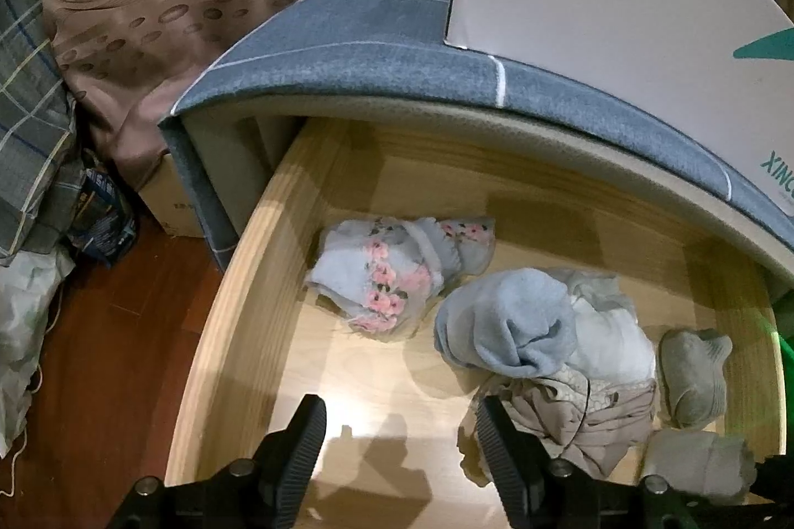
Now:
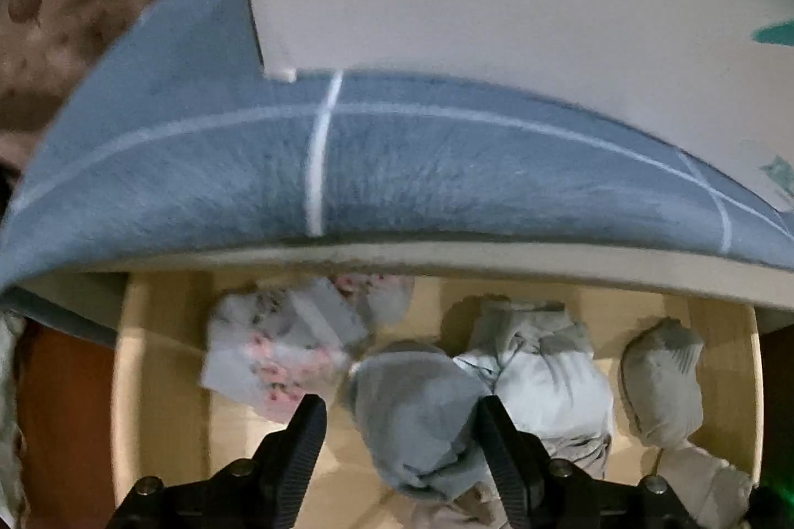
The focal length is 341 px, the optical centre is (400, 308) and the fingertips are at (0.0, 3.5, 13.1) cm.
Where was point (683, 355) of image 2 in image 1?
[712, 345]
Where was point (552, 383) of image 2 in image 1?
[606, 326]
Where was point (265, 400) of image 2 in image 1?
[370, 299]
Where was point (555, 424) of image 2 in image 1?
[609, 364]
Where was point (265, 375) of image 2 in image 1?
[376, 273]
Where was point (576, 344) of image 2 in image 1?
[624, 307]
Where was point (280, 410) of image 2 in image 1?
[377, 313]
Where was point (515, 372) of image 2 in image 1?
[577, 312]
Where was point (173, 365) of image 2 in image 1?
[288, 259]
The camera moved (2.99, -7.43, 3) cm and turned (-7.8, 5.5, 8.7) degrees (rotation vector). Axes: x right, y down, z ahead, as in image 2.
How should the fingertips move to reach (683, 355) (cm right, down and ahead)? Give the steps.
Match in image 1: (712, 345)
Lens distortion: too large to triangulate
Depth ~ 19.0 cm
Right of the camera ~ 21.5 cm
Down from the camera ~ 3.5 cm
From the fingertips = (right, down, depth) - fingertips = (21.5, 3.5, 19.0) - (0.0, 3.5, 13.1) = (21.5, 0.0, 5.9) cm
Between the fingers? no
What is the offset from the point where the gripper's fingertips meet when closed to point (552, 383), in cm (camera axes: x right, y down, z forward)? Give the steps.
Match in image 1: (606, 326)
Lens distortion: noticeable, but triangulation still works here
Corrected for the turn = (606, 326) rotated by (7.8, -5.5, -8.7) degrees = (562, 252)
Disparity in y = 252 - 383 = -131 px
Pixels from centre = 252 - 308 = -56 px
Depth = (focal length * move down - pixels from centre * move ahead) / disparity = (341 * (-7.43) - (-56) * 3) / (-131) = (-2533.63 - (-168)) / (-131) = -2365.63 / (-131) = 18.1 cm
Right of the camera ~ 8.8 cm
Down from the camera ~ 4.3 cm
From the fingertips = (right, down, depth) - fingertips = (8.8, 4.3, 18.1) - (0.0, 3.5, 13.1) = (8.8, 0.8, 5.0) cm
Between the fingers? no
